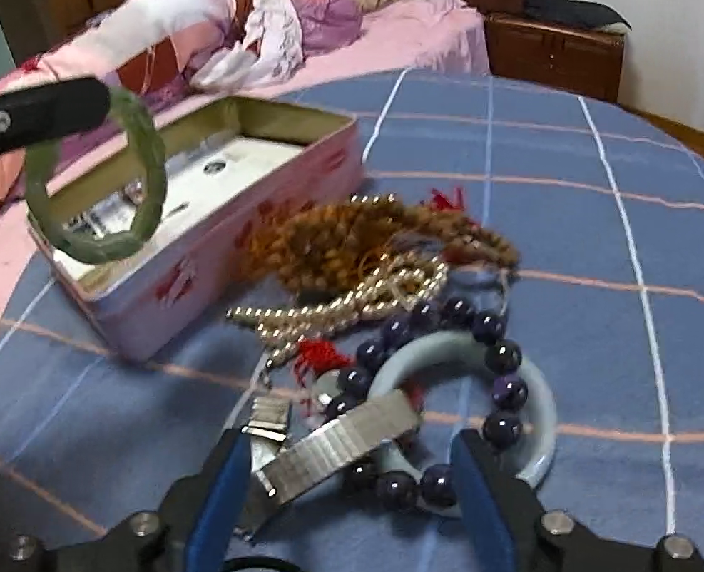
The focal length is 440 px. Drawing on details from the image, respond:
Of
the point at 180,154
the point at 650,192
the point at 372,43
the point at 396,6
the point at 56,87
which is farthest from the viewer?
the point at 396,6

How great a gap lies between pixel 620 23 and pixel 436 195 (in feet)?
5.55

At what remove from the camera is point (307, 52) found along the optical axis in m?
1.07

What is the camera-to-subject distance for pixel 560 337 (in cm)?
18.3

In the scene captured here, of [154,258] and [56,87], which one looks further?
[154,258]

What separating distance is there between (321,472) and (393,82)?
0.39 meters

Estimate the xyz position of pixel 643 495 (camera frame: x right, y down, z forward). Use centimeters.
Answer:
(11.0, 7.5, 12.2)

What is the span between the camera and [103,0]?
2.23 meters

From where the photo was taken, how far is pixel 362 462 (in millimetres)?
134

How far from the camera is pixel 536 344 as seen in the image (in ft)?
0.60

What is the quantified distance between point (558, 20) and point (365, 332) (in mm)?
1703

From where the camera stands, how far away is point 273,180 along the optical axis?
22.6 cm

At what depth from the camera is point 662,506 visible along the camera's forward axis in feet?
0.38

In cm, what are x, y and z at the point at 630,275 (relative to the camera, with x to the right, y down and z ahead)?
(15.1, -0.9, 20.4)

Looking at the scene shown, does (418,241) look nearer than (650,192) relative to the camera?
Yes

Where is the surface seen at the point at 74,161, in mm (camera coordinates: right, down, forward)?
(-620, -297, 819)

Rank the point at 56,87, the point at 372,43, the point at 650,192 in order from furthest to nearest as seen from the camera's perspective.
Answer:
the point at 372,43
the point at 650,192
the point at 56,87

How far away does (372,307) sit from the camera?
0.653ft

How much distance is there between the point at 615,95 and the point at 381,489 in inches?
66.55

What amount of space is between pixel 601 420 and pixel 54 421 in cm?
24.8

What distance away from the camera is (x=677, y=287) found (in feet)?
0.63

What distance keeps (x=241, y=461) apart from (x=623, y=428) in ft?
0.48

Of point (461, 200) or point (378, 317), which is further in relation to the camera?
point (461, 200)
